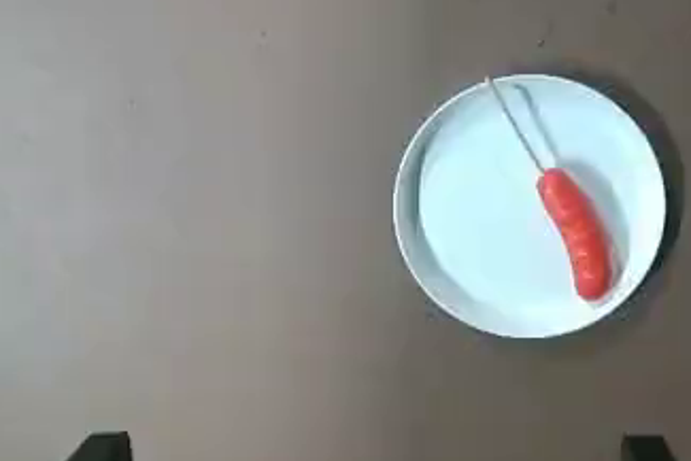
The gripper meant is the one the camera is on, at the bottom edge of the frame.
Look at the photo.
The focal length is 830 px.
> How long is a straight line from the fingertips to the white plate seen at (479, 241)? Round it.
17 in
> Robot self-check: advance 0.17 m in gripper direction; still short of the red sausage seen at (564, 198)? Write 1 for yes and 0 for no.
1
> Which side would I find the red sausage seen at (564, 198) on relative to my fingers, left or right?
Right
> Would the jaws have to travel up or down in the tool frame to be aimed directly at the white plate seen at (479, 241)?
Down
